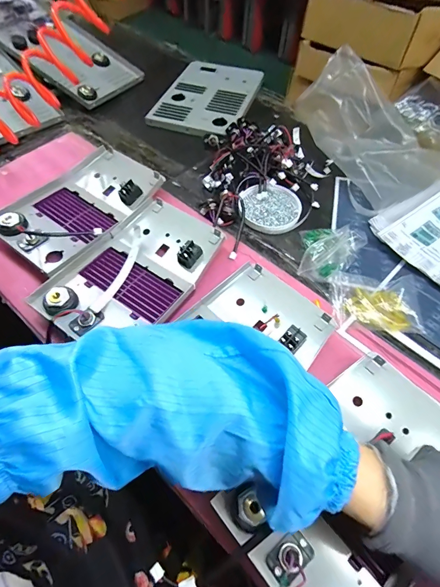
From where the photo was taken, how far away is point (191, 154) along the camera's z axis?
2.087 ft

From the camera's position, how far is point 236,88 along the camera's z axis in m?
0.734

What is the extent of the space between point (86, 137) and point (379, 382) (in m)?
0.662

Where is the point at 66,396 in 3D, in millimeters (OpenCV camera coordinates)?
(-89, 60, 190)

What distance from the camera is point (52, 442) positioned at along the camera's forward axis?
0.175 m

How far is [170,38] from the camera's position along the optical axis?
1.067 meters

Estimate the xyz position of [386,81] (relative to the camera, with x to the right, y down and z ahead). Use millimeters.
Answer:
(282, -360, 555)

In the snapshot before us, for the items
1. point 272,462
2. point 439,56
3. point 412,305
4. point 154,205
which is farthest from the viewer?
point 439,56

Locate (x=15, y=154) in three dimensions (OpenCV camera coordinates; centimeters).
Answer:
(-39.0, -26.5, 62.4)

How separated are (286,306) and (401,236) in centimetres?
23.6

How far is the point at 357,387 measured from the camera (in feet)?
1.162

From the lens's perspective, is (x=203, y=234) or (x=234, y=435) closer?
(x=234, y=435)

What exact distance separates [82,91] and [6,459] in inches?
30.04

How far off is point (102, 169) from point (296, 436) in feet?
1.732

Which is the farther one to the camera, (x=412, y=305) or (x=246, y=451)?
(x=412, y=305)

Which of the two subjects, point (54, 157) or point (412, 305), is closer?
point (412, 305)

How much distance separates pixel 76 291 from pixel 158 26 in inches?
44.06

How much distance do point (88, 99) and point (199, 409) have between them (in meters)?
0.742

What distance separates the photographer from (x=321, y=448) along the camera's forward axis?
0.665 ft

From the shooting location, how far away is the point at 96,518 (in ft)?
1.392

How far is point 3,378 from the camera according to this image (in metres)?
0.187

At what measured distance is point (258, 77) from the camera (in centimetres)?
76.6

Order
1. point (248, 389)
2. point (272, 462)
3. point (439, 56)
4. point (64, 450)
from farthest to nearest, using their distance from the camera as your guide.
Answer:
point (439, 56) > point (248, 389) > point (272, 462) > point (64, 450)
